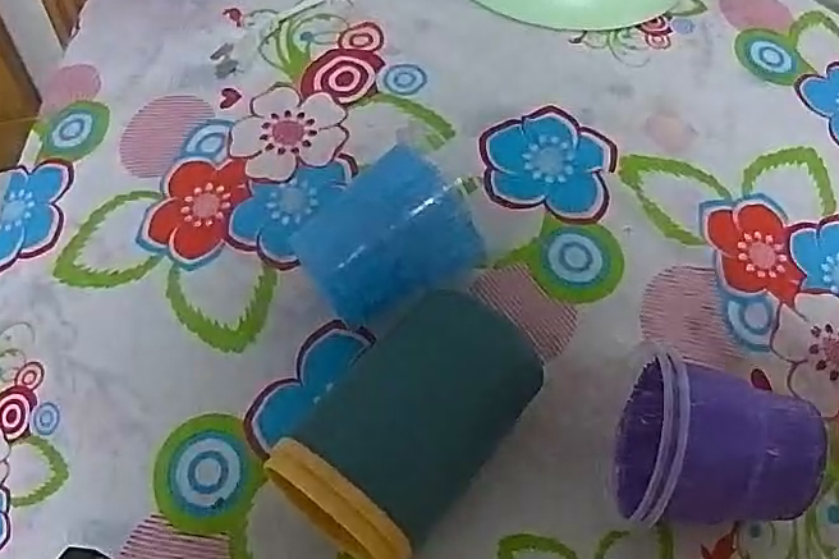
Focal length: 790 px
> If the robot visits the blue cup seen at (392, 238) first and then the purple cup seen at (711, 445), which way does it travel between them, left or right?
Right.
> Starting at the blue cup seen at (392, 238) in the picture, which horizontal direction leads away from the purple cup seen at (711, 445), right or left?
Left.
